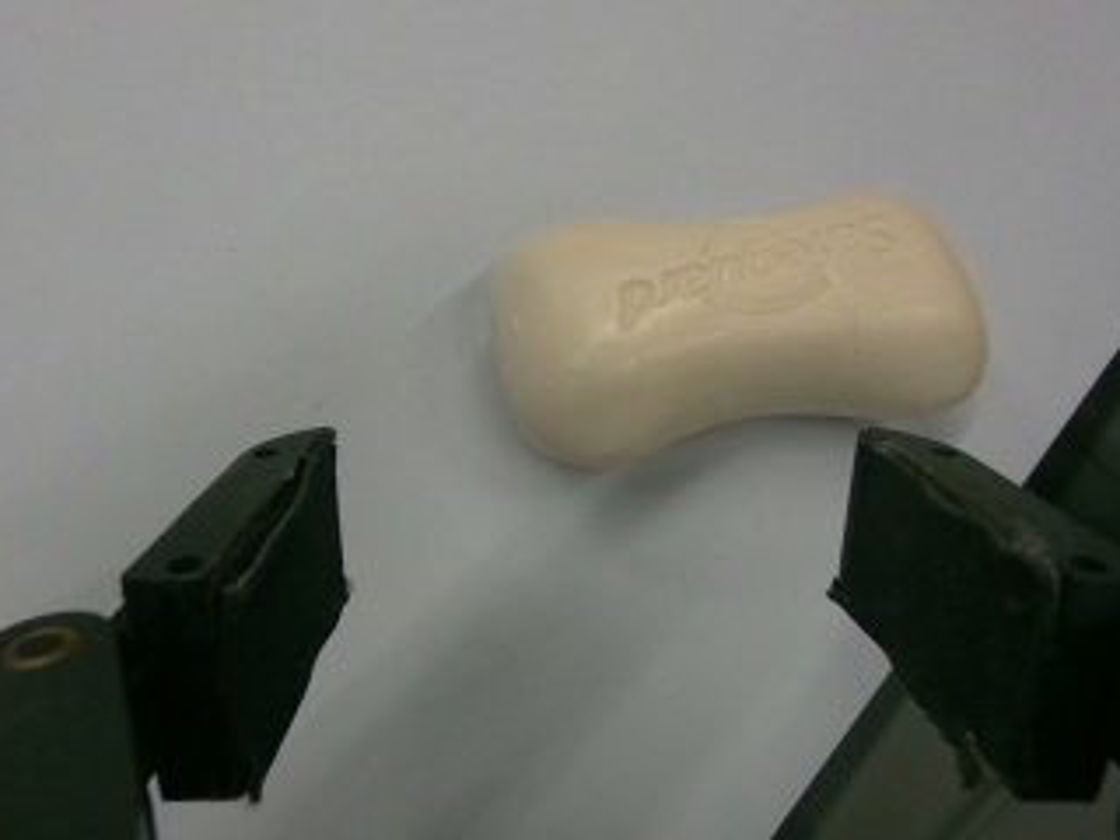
Quick one: depth of the soap bar? Give it in millimetres.
It's roughly 140 mm from the lens.
